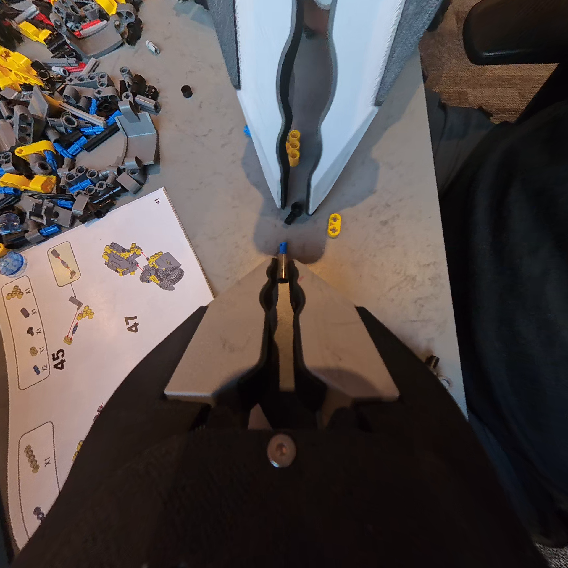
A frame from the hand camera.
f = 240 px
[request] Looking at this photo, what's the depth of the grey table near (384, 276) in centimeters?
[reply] 15.2 cm
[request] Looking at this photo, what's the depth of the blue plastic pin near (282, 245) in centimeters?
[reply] 15.3 cm
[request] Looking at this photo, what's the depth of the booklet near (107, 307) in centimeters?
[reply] 15.1 cm
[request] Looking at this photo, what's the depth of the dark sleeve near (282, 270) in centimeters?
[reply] 14.1 cm
